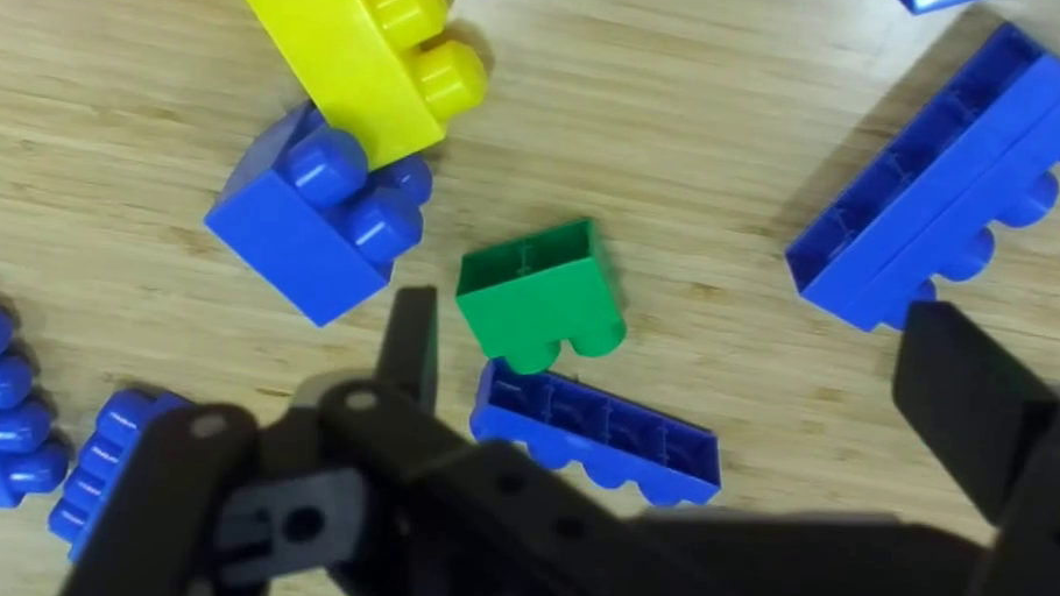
Input: If this shot were displayed unmirrored, unlike a selfie preview, is the green brick near (538, 284) on the left or right of the yellow building block near (347, 16)?
Output: right
Input: If the yellow building block near (347, 16) were nudged slightly rightward in the image, would it get farther sideways from the green brick near (538, 284)?
Output: no
